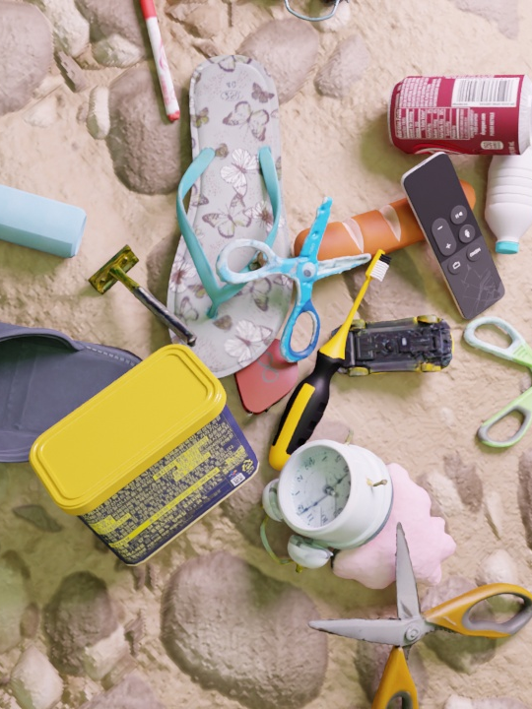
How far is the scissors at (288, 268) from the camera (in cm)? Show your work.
Edge pixels: (228, 243), (314, 351)
Actual span across the view: about 10.7 cm
Apparent span = sqrt((314 - 228)^2 + (351 - 243)^2) = 138 px
Focal length: about 900 px
Depth = focal length * actual span / apparent span = 900 * 10.7 / 138 = 69.8 cm
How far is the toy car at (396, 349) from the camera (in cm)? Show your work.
Edge pixels: (345, 348), (452, 342)
Actual span across the view: about 8.9 cm
Apparent span = sqrt((452 - 345)^2 + (348 - 342)^2) = 107 px
Depth = focal length * actual span / apparent span = 900 * 8.9 / 107 = 74.9 cm
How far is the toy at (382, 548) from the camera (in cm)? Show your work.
Edge pixels: (403, 468), (341, 578)
Actual span across the view: about 10.3 cm
Apparent span = sqrt((403 - 341)^2 + (578 - 468)^2) = 126 px
Depth = focal length * actual span / apparent span = 900 * 10.3 / 126 = 73.6 cm
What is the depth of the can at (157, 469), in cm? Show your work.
Edge pixels: (58, 507), (222, 385)
Actual span across the view: about 15.0 cm
Apparent span = sqrt((222 - 58)^2 + (507 - 385)^2) = 204 px
Depth = focal length * actual span / apparent span = 900 * 15.0 / 204 = 66.2 cm
